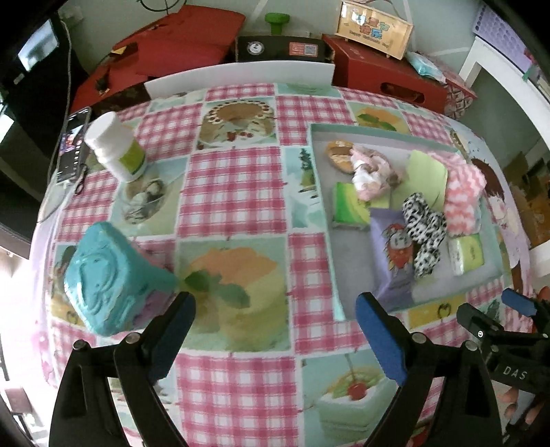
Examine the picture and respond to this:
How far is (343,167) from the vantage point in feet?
0.753

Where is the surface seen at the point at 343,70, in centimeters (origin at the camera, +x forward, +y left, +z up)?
(35.6, -16.1, 38.4)

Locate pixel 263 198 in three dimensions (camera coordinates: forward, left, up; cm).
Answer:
(23.3, 1.1, 4.3)

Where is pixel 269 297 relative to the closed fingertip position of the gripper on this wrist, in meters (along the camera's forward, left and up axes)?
(0.066, 0.004, -0.024)

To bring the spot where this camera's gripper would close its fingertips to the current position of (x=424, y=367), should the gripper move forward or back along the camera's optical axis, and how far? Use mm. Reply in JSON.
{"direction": "back", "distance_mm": 82}

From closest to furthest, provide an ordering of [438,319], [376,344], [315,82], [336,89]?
[376,344] → [438,319] → [336,89] → [315,82]

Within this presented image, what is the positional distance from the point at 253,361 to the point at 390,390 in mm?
151

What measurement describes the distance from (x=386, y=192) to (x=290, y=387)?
0.218 m

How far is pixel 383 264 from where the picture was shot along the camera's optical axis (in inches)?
6.83

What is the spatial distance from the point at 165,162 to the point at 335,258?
0.255 meters

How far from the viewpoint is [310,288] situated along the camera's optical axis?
19.9 centimetres

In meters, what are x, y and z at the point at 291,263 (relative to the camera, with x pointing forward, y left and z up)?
(0.207, -0.017, -0.026)

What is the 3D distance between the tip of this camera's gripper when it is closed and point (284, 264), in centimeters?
7.7

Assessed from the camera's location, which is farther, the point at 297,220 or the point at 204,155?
the point at 204,155

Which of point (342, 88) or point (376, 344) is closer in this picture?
point (376, 344)

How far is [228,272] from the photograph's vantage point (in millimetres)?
204

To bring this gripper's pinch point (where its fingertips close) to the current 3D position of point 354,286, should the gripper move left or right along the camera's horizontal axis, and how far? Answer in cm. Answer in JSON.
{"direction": "right", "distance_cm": 8.0}

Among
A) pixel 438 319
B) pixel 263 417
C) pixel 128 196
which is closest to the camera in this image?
pixel 263 417

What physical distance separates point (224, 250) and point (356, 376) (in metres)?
0.189

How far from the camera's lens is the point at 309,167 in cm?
25.0

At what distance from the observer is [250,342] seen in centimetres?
18.1

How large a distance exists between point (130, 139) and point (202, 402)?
31.3 cm

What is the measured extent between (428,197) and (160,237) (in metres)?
0.329

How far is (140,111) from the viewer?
297mm

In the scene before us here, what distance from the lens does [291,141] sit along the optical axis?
0.863 ft

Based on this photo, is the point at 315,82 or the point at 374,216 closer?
the point at 374,216

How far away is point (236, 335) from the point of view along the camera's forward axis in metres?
0.183
